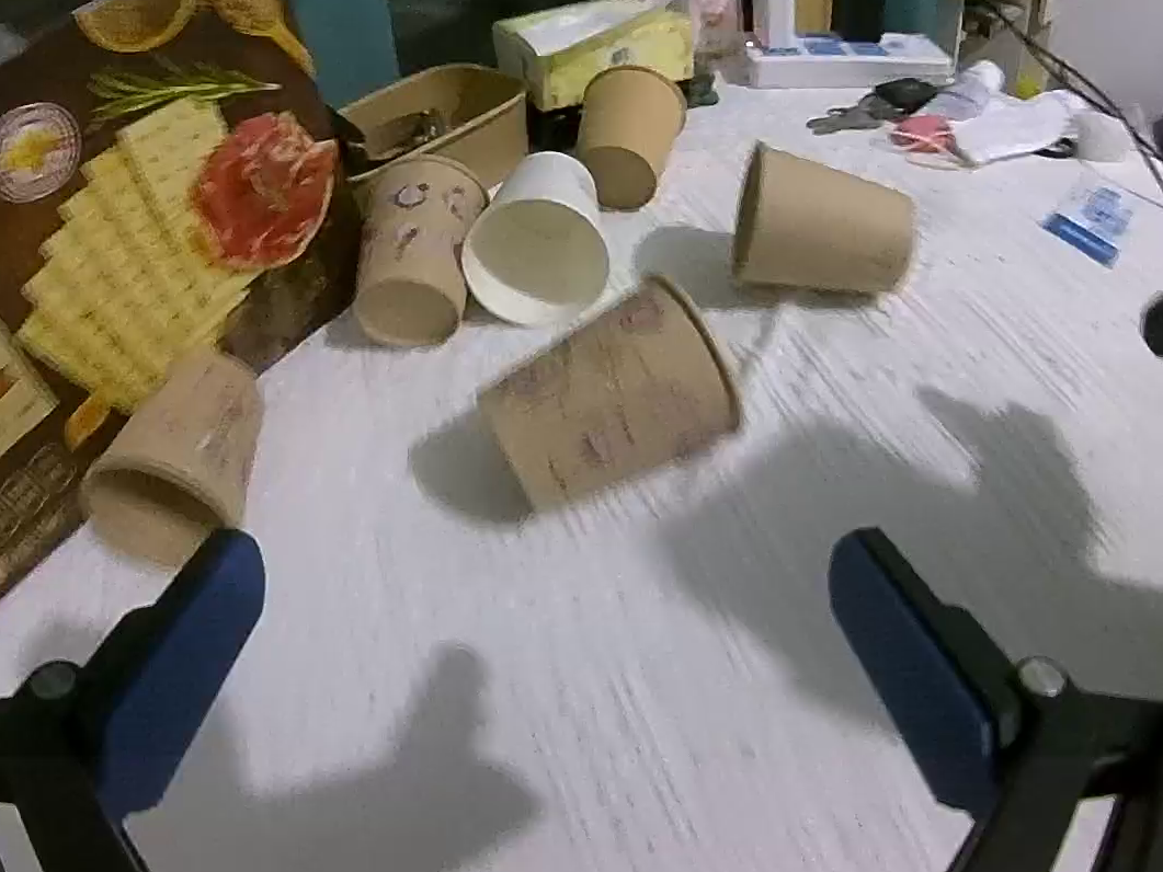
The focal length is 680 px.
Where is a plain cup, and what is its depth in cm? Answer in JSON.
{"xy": [536, 261], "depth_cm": 33.0}
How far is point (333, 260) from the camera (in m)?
0.36
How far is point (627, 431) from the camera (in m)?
0.23
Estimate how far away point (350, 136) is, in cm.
41.8
